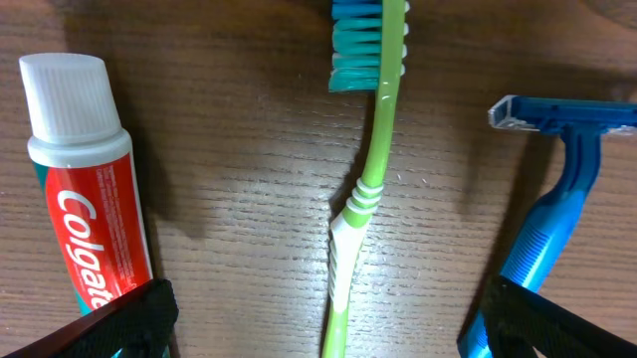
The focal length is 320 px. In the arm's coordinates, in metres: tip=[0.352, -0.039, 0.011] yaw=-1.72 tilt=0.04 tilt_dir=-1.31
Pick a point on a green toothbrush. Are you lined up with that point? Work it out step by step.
Green toothbrush: pixel (370, 28)
Spot straight below the gripper: (316, 247)
Error right in the image ≈ 0.013 m
Error up in the image ≈ 0.071 m
Image right, in the arm's axes = (cos(yaw), sin(yaw)) = (cos(-1.72), sin(-1.72)) = (-0.149, -0.989)
Image up, in the arm's axes = (-sin(yaw), cos(yaw)) = (0.989, -0.149)
Move = error right × image right + error up × image up = 0.013 × (-0.149, -0.989) + 0.071 × (0.989, -0.149) = (0.068, -0.023) m
Target = tip + move = (0.352, -0.039) + (0.068, -0.023) = (0.420, -0.062) m
Distance to move = √(0.068² + (-0.023)²) = 0.072 m
Lined up (within 0.02 m)? 0.072 ≥ 0.02, so no
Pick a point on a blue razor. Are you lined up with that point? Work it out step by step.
Blue razor: pixel (580, 119)
Spot straight below the gripper: (316, 247)
Error right in the image ≈ 0.069 m
Error up in the image ≈ 0.050 m
Image right, in the arm's axes = (cos(yaw), sin(yaw)) = (cos(-1.72), sin(-1.72)) = (-0.149, -0.989)
Image up, in the arm's axes = (-sin(yaw), cos(yaw)) = (0.989, -0.149)
Move = error right × image right + error up × image up = 0.069 × (-0.149, -0.989) + 0.050 × (0.989, -0.149) = (0.039, -0.076) m
Target = tip + move = (0.352, -0.039) + (0.039, -0.076) = (0.391, -0.115) m
Distance to move = √(0.039² + (-0.076)²) = 0.085 m
Lined up (within 0.02 m)? 0.085 ≥ 0.02, so no
